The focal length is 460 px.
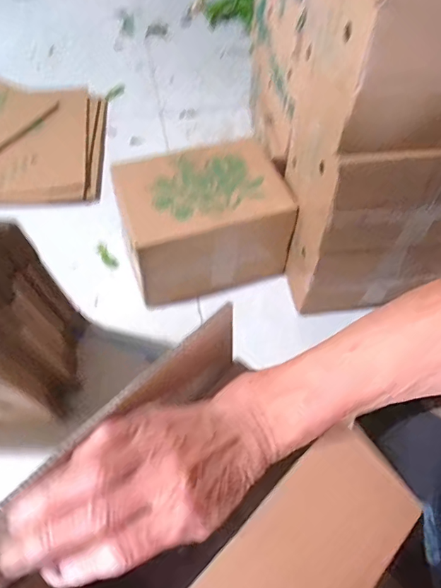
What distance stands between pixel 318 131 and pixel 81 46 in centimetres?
113.5

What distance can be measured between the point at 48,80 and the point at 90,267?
29.69 inches

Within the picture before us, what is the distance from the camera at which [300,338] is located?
93.2 cm

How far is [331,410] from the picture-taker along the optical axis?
12.05 inches

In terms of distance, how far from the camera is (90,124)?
1.218 metres

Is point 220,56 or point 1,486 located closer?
point 1,486

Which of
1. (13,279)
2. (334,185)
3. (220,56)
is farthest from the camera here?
(220,56)

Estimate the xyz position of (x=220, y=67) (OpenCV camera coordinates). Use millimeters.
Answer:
(-1, -688, 1410)

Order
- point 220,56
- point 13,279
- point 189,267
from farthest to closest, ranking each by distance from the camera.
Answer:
point 220,56 → point 189,267 → point 13,279

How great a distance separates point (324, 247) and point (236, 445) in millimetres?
516

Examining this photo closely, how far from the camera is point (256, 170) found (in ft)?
2.864

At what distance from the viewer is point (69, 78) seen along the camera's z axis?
4.462 ft

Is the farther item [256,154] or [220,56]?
[220,56]

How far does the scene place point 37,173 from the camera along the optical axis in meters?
1.094

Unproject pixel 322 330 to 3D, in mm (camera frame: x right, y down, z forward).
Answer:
(204, 73, 928)

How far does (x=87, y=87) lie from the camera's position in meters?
1.310

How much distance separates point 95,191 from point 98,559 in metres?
0.931

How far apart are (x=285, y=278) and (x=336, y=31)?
1.551 feet

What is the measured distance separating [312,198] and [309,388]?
0.493m

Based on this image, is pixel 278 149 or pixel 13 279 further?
pixel 278 149

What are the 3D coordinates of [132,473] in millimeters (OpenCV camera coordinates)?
(-50, 102, 262)

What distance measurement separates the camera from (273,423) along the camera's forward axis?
31.0 cm

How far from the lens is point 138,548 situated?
25.5 cm
